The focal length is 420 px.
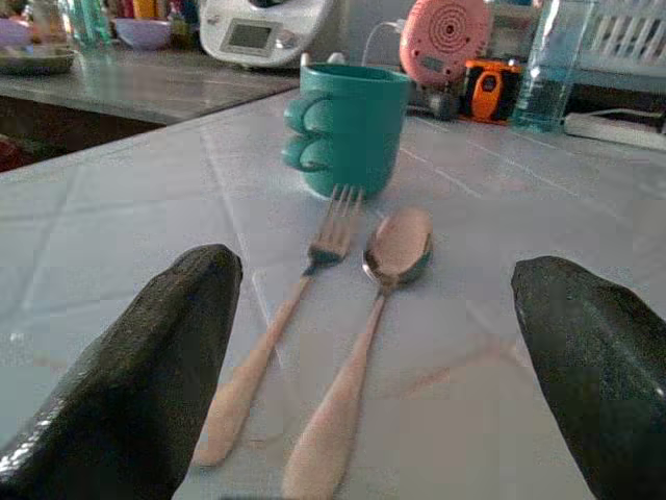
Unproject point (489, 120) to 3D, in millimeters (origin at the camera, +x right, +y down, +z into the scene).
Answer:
(245, -194, 656)

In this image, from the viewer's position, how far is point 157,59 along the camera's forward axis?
95.1cm

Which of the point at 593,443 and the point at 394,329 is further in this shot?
the point at 394,329

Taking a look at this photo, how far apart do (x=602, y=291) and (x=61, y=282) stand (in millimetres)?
228

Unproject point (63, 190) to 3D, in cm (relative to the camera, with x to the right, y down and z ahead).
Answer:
(-19.6, -3.9, 30.4)

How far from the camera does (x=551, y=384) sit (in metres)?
0.084

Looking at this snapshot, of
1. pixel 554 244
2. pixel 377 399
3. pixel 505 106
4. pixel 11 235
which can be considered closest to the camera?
pixel 377 399

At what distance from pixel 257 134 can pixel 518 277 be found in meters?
0.422

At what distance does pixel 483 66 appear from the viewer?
632 mm

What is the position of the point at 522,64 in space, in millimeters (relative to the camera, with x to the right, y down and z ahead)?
(295, -280, 650)

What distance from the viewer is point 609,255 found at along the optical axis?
0.964ft

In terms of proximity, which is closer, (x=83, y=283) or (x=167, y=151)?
(x=83, y=283)

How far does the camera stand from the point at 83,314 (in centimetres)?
19.1

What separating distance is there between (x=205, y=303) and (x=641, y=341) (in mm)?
73

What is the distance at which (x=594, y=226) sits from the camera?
336mm

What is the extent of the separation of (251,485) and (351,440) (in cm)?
3.7

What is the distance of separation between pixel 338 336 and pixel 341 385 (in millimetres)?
28

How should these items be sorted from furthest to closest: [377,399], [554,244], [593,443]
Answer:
[554,244]
[377,399]
[593,443]

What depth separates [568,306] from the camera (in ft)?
0.258

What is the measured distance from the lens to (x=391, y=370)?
0.585 feet

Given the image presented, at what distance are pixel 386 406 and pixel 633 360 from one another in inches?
4.41

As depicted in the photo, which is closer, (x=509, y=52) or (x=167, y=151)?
(x=167, y=151)

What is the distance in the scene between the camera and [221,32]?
2.986 ft
